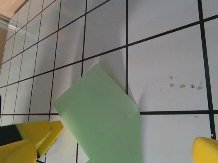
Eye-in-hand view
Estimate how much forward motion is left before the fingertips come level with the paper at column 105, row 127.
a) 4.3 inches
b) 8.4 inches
a
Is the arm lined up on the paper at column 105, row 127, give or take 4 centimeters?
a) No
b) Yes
a
